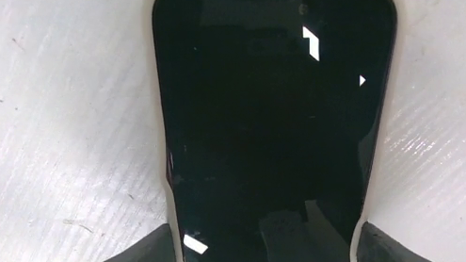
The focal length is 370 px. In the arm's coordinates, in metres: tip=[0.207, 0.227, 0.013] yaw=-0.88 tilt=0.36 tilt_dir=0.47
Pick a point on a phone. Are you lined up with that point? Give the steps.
Phone: pixel (273, 66)
Going straight down, the gripper lands at: (267, 230)
Gap right in the picture ≈ 0.002 m
Gap up in the picture ≈ 0.066 m
Picture right, in the arm's axes = (cos(yaw), sin(yaw)) = (cos(-0.88), sin(-0.88)) = (0.637, -0.771)
Picture up, in the arm's axes = (-sin(yaw), cos(yaw)) = (0.771, 0.637)
Move = gap right · picture right + gap up · picture up = 0.002 · (0.637, -0.771) + 0.066 · (0.771, 0.637) = (0.052, 0.041) m
Target = tip + move = (0.207, 0.227) + (0.052, 0.041) = (0.259, 0.268) m
Distance to move = √(0.052² + 0.041²) = 0.066 m
Lined up (within 0.02 m)? 0.066 ≥ 0.02, so no
